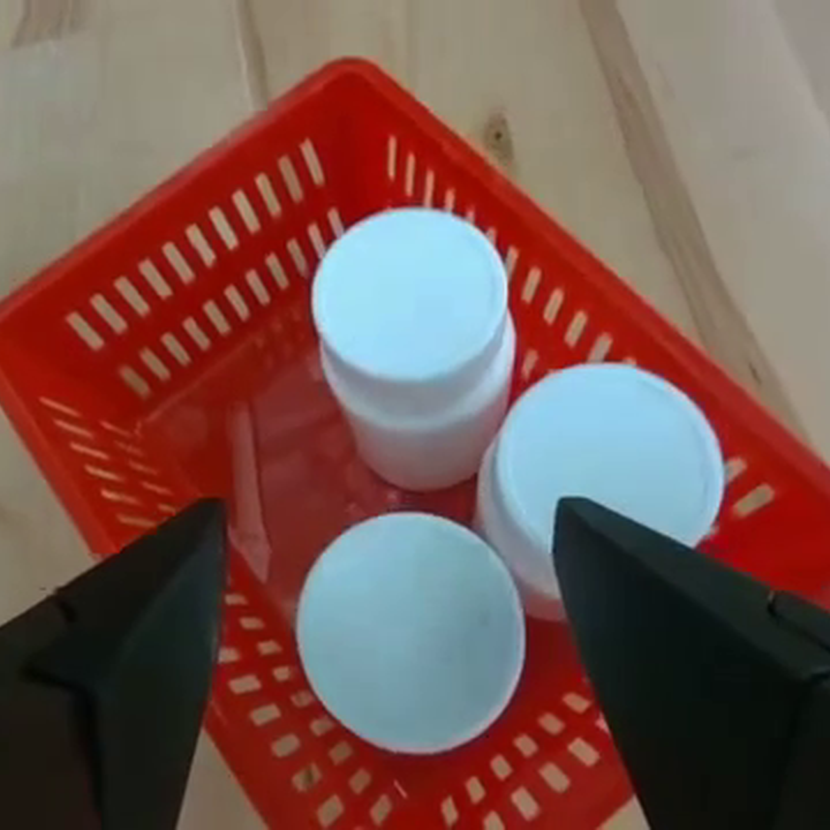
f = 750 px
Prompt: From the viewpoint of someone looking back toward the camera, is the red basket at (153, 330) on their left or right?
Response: right

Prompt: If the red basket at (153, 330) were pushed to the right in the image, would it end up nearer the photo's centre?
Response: yes

